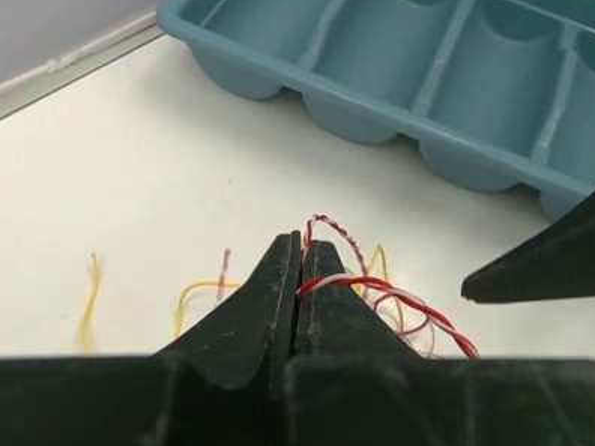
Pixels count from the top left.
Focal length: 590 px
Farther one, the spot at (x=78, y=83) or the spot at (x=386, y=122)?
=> spot at (x=78, y=83)
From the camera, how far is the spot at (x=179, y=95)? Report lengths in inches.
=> 23.6
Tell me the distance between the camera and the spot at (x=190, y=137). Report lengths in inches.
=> 22.6
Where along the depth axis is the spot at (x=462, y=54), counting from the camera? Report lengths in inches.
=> 24.5
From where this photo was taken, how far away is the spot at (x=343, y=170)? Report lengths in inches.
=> 22.5
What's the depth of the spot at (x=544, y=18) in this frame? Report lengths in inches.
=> 25.4
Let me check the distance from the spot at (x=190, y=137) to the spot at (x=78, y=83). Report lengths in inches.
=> 5.2
